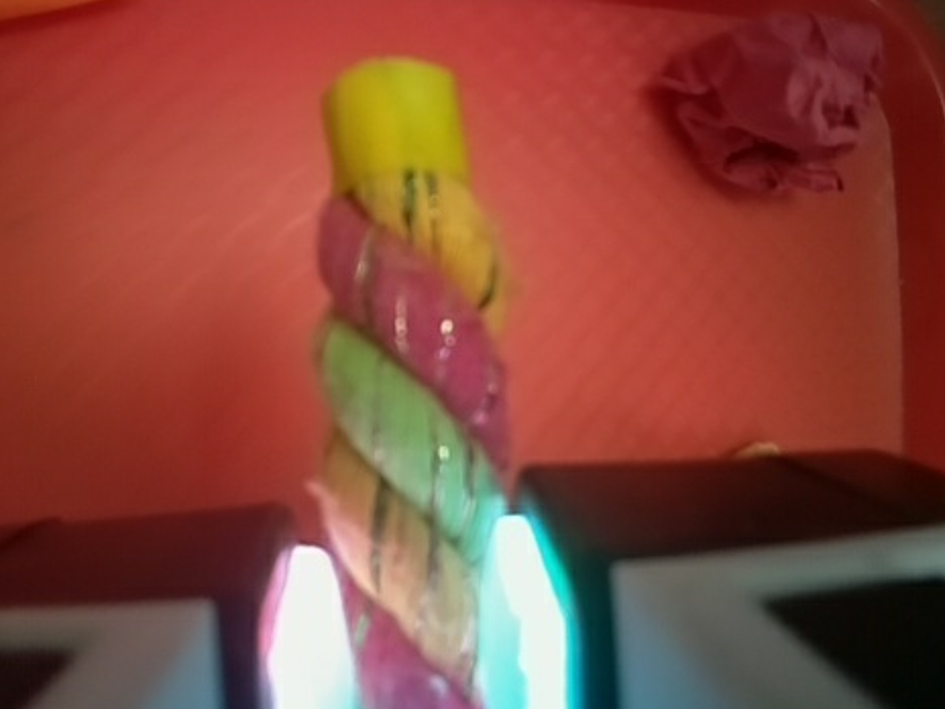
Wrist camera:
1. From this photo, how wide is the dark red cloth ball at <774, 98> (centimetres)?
5.1
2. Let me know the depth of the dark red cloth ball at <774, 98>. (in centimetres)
14.4
